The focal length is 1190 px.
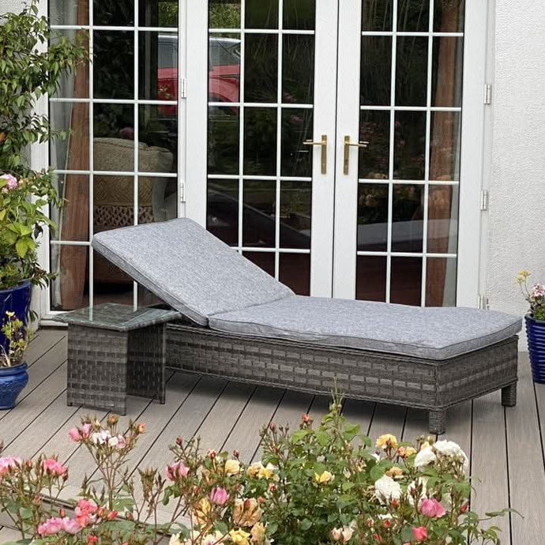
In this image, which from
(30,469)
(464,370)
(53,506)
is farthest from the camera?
(464,370)

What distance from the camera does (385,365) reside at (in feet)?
16.2

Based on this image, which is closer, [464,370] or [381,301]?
[464,370]

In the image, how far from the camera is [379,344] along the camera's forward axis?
4934 millimetres

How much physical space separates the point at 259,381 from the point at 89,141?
2.17 metres

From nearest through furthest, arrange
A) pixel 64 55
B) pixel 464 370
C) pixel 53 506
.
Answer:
1. pixel 53 506
2. pixel 464 370
3. pixel 64 55

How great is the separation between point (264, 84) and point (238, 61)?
0.19 metres

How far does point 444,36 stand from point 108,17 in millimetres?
1852

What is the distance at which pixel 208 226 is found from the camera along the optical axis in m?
6.71

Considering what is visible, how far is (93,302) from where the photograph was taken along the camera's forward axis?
22.5ft

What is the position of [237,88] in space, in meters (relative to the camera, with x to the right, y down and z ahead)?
(-0.19, -1.01, 6.56)

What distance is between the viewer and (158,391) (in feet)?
17.5

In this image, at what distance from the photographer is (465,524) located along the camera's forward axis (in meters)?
2.59

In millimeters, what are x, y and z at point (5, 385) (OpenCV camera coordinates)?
(-1147, 484, 5117)

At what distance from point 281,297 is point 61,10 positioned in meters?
2.16

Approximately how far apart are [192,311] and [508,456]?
5.18ft

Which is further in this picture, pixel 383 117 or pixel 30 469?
pixel 383 117

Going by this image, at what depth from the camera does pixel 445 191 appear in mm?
6500

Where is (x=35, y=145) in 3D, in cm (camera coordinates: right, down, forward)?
(-133, -71, 668)

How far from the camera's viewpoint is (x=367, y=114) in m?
6.48

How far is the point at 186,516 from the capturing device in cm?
371

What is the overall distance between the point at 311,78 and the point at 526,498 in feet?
10.1

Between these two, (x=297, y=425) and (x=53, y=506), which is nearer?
(x=53, y=506)
